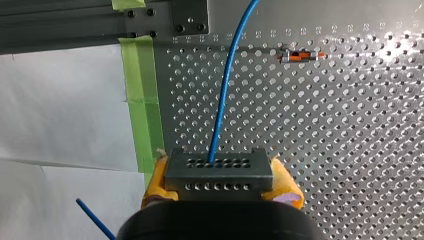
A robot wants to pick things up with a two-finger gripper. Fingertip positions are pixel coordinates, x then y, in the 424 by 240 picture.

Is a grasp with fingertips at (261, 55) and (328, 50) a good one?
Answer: Yes

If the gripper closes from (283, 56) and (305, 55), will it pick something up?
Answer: No

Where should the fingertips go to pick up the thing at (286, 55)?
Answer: [[294, 38], [294, 71]]

